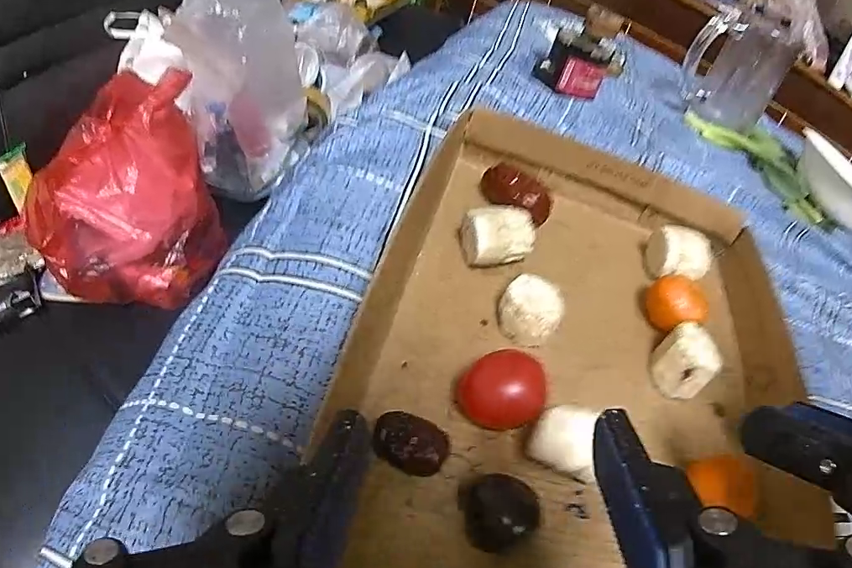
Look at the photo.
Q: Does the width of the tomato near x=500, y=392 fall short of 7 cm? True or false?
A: true
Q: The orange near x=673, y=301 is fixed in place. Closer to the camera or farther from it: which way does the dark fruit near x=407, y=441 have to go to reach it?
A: farther
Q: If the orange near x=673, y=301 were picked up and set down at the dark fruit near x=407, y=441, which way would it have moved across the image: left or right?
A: left
